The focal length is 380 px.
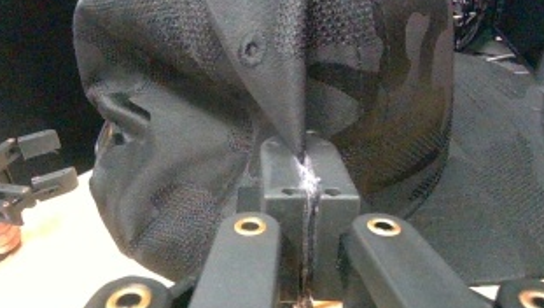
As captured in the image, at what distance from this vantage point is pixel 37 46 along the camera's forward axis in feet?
3.313

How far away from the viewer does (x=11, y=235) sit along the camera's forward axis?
1.315 feet

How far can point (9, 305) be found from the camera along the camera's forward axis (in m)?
0.353

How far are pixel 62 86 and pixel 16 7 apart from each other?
0.235 metres

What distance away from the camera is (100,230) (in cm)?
42.1

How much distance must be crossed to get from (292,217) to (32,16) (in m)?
1.164

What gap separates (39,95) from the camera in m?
1.058

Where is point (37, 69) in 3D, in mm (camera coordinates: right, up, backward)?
(-656, 238, -1030)

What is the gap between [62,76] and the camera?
1081mm

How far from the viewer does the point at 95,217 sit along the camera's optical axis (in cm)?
43.8

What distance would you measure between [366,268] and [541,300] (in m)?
0.026

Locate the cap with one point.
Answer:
(263, 90)

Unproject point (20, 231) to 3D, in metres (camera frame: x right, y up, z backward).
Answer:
(-0.285, -0.088, -0.417)

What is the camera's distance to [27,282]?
1.222 feet

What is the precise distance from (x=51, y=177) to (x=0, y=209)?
50 millimetres
